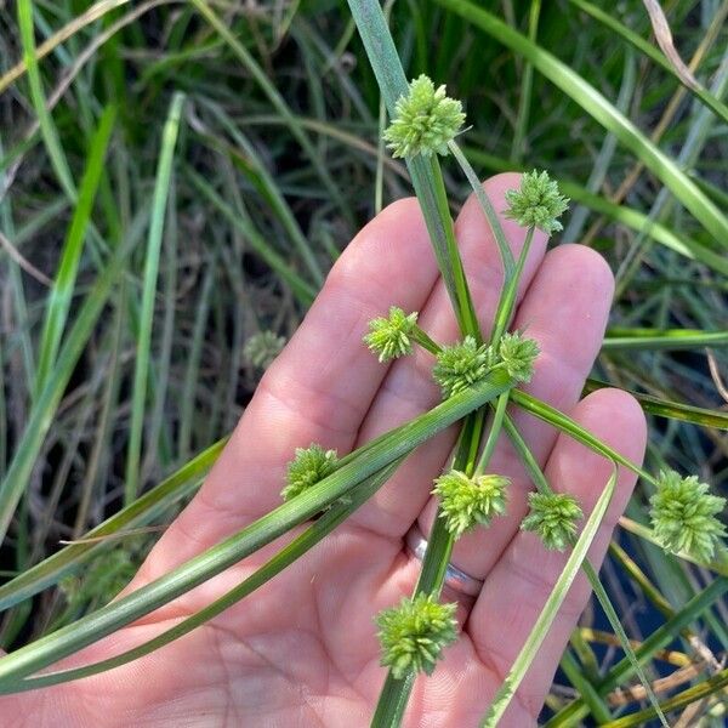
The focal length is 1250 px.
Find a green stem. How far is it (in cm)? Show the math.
Position in the image: (425, 584)
Edges: (386, 727), (473, 416)
Span in pixels = sqrt((473 - 386)**2 + (727 - 416)**2) = 323 px
Actual span ~ 6.7 cm
Depth = focal length * actual span / span in pixels = 1250 * 6.7 / 323 = 25.9 cm
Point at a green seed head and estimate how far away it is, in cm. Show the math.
Position in the image: (686, 516)
Edges: (663, 471), (710, 558)
Span in pixels = sqrt((710 - 663)**2 + (558 - 471)**2) = 99 px
Actual span ~ 2.0 cm
Depth = focal length * actual span / span in pixels = 1250 * 2.0 / 99 = 25.3 cm
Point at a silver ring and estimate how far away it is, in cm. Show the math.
Position in the image: (451, 569)
Edges: (407, 534), (477, 595)
Span in pixels = sqrt((477 - 407)**2 + (595 - 534)**2) = 93 px
Actual span ~ 2.2 cm
Depth = focal length * actual span / span in pixels = 1250 * 2.2 / 93 = 29.6 cm
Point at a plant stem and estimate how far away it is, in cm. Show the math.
Position in the image: (510, 293)
Edges: (493, 345), (532, 226)
Span in pixels = sqrt((532 - 493)**2 + (345 - 226)**2) = 125 px
Actual span ~ 2.7 cm
Depth = focal length * actual span / span in pixels = 1250 * 2.7 / 125 = 27.0 cm
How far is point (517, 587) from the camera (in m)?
0.294
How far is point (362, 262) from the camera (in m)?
0.307
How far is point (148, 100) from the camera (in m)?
0.387
